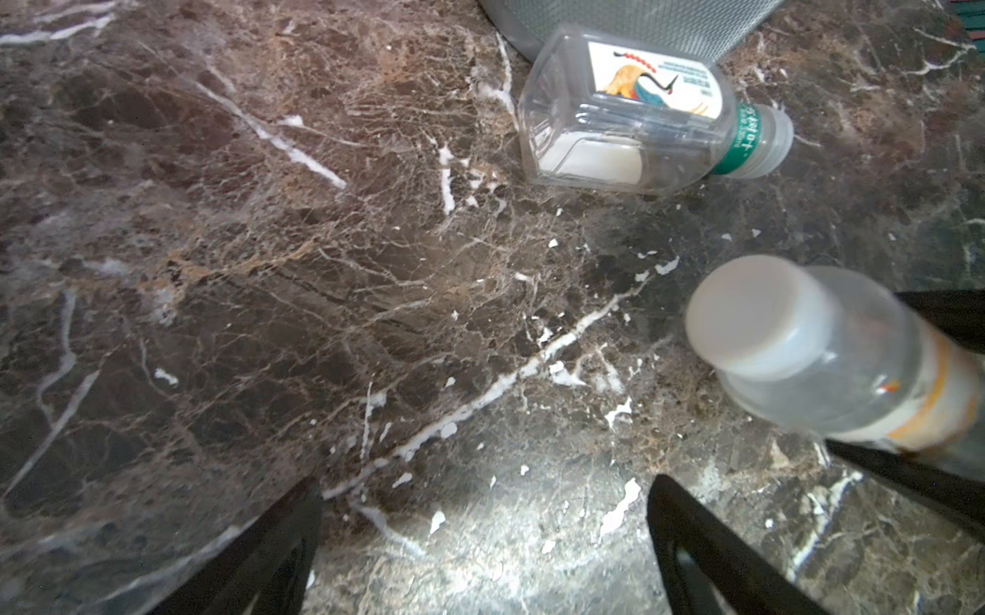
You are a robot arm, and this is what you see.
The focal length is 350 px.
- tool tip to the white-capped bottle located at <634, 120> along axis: 11.6 cm
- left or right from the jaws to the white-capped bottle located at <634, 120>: right
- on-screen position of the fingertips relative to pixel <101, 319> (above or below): below
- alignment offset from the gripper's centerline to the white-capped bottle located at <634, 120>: right by 7.3 cm and up by 8.4 cm
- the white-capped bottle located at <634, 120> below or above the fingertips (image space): above
